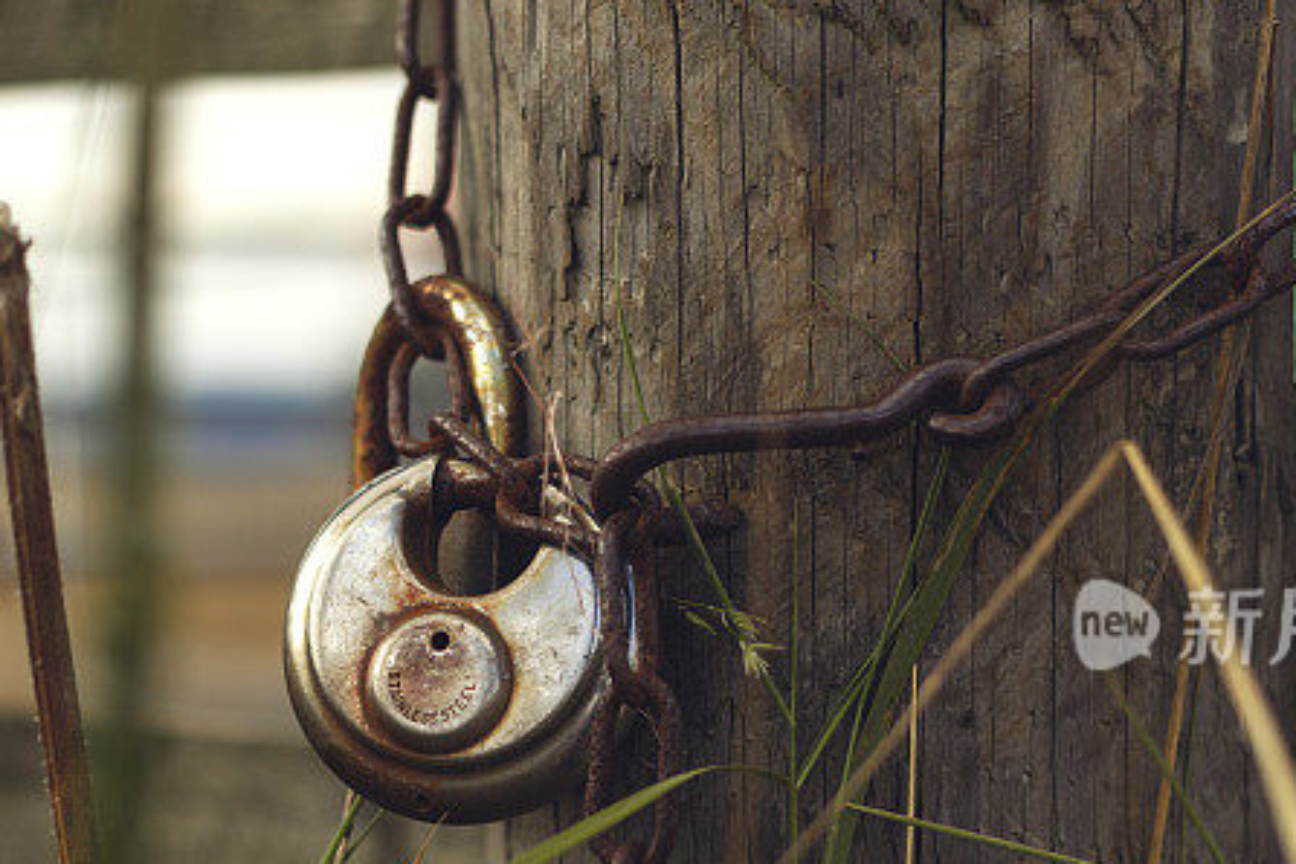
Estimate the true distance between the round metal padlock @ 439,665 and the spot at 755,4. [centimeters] About 15.8 cm
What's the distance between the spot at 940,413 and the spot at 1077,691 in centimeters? About 7.4 cm
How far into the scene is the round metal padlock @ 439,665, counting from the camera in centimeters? About 54.5 cm
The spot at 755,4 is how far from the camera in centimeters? About 53.0 cm
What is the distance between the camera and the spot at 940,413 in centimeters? About 52.3 cm
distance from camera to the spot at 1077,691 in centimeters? About 55.1 cm
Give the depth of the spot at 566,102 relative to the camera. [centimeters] About 55.6 cm
